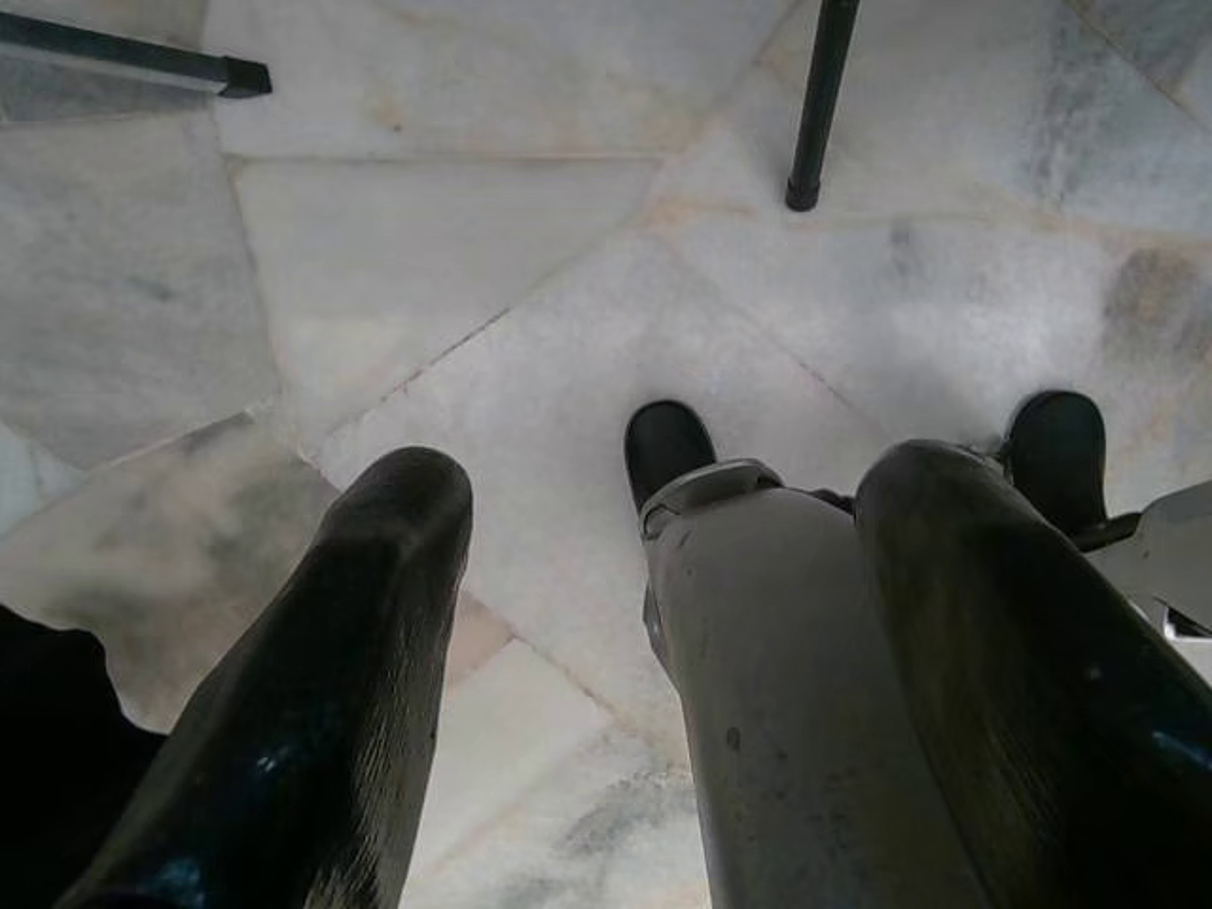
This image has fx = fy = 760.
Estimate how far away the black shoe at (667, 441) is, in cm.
58.5
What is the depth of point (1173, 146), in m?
0.553
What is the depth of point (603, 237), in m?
0.577
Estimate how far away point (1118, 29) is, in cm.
54.4
